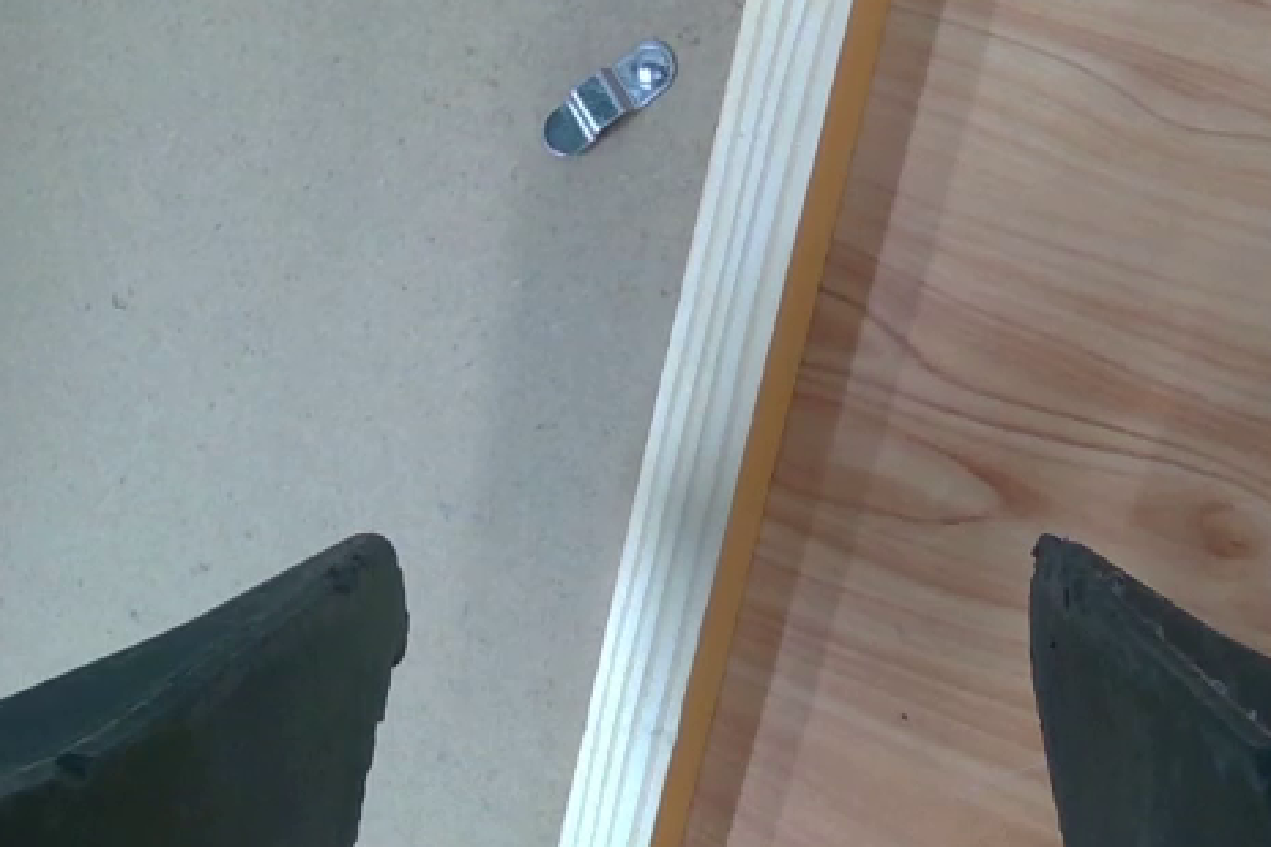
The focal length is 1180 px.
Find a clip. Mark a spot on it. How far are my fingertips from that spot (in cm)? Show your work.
Where the fingertips would meet: pixel (700, 570), depth ~ 14.9 cm
Clip: pixel (608, 105), depth ~ 17.4 cm
Ahead = object depth - fingertip depth = 17.4 - 14.9 = 2.5 cm
Right of the fingertips ~ -1.5 cm
Down from the fingertips ~ -6.6 cm
Straight-line distance = sqrt(ahead**2 + right**2 + down**2) = sqrt(2.5**2 + (-1.5)**2 + (-6.6)**2) = 7.2 cm
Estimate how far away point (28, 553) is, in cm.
22.7
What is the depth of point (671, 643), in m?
0.18
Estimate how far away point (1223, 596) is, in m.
0.17
